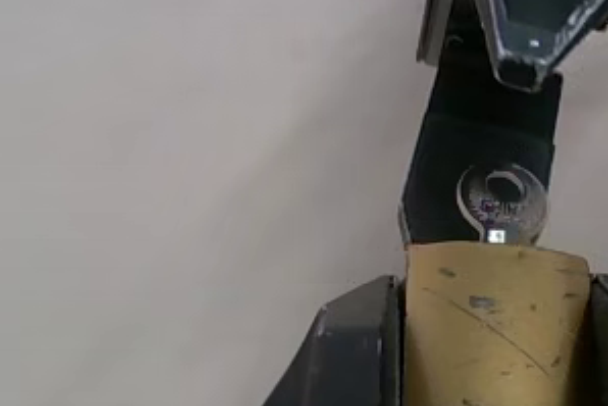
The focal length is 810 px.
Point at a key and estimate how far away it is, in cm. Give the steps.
Pixel: (498, 198)
Endpoints: (458, 204), (545, 204)
Size in the image = 545 − 458 = 87 px
Actual size ≈ 1.2 cm
Depth = focal length × actual size ÷ size in the image = 810 × 1.2 ÷ 87 = 11.2 cm
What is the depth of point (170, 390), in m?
0.216
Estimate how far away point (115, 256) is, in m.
0.240
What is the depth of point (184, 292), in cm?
23.3
